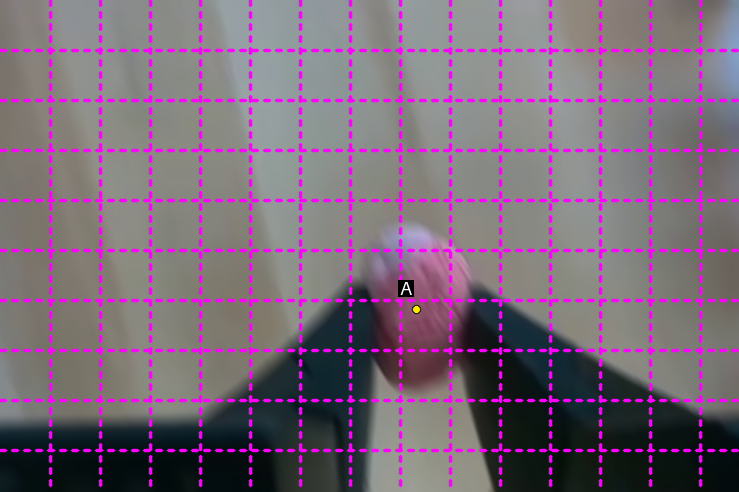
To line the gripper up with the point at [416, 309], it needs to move 0.4 cm left.
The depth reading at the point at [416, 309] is 9.8 cm.
